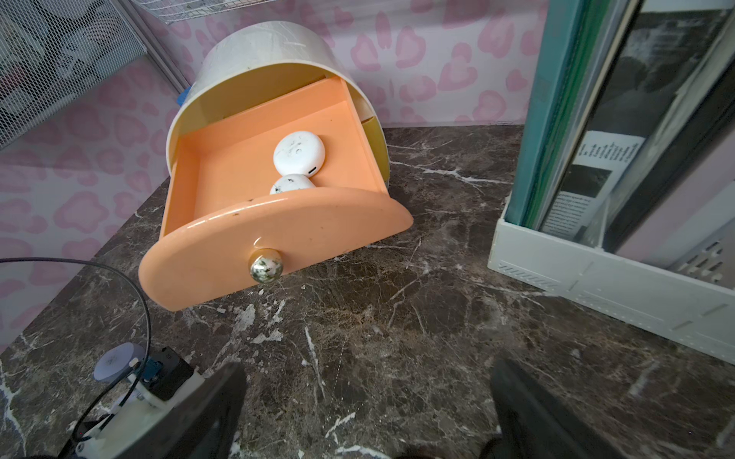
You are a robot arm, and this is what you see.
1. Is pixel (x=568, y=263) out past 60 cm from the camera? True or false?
False
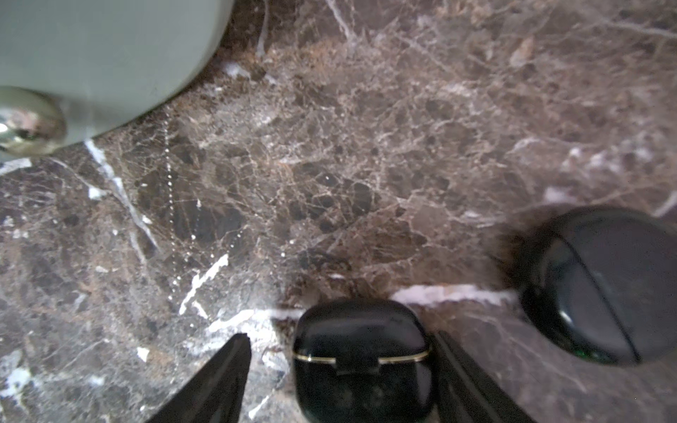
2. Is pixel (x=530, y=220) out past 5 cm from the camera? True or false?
True
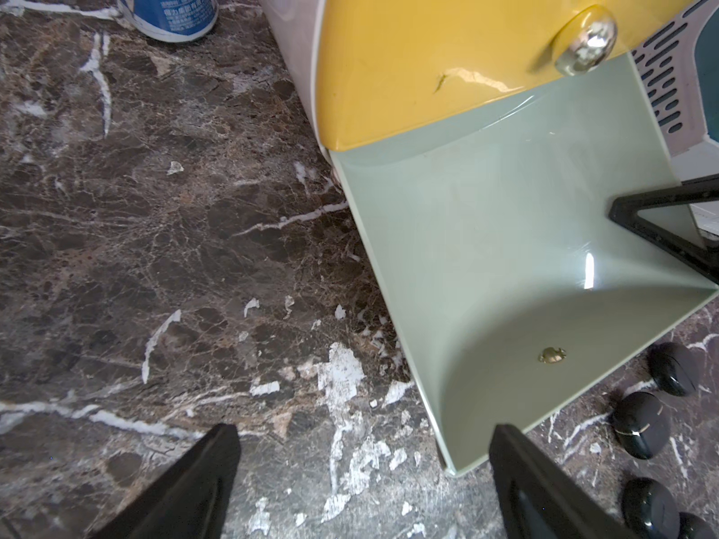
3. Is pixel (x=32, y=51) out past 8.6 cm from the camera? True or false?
True
